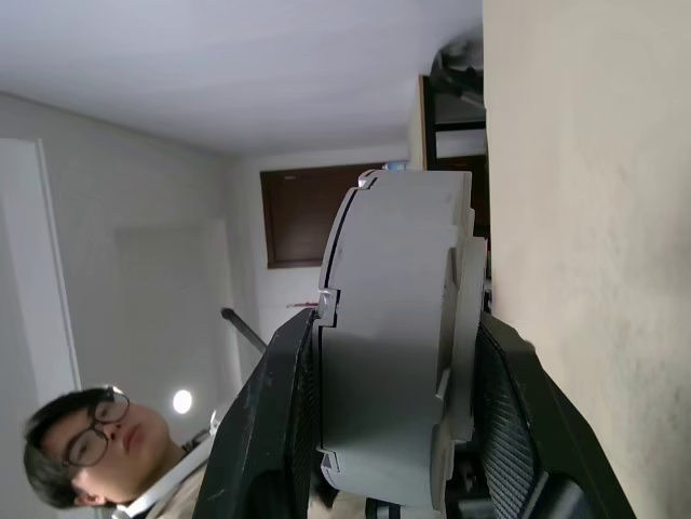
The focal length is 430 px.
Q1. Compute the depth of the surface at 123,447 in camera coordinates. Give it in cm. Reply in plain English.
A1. The surface at 123,447 appears at a camera distance of 78.5 cm.

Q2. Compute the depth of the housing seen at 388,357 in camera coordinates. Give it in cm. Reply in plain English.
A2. The housing seen at 388,357 appears at a camera distance of 7.9 cm.

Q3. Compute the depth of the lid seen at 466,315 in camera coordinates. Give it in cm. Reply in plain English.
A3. The lid seen at 466,315 appears at a camera distance of 8.4 cm.

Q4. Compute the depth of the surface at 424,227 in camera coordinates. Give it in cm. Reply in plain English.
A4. The surface at 424,227 appears at a camera distance of 8.5 cm.

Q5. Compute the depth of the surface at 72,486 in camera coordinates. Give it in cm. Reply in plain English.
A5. The surface at 72,486 appears at a camera distance of 77.3 cm.

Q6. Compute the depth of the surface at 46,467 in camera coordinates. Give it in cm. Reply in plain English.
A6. The surface at 46,467 appears at a camera distance of 75.9 cm.

